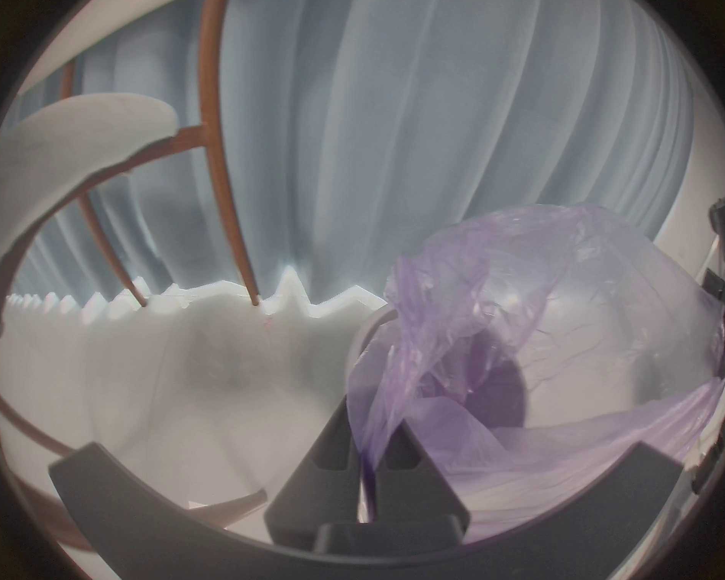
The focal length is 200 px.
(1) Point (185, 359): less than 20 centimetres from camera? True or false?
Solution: False
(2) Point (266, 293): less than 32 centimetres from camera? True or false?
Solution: False
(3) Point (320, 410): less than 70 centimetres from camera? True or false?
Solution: True
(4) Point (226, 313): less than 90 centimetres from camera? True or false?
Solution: True
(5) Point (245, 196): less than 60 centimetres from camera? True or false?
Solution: True
